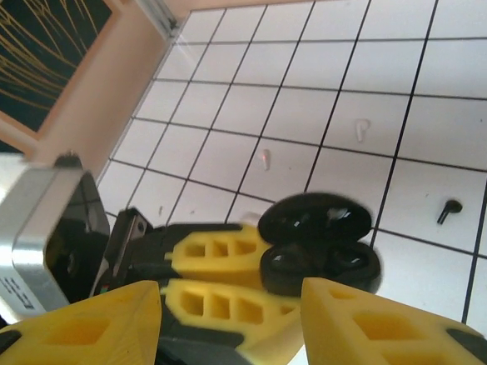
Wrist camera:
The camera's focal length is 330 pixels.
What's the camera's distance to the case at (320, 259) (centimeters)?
approx. 13.4 cm
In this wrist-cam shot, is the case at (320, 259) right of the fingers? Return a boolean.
true
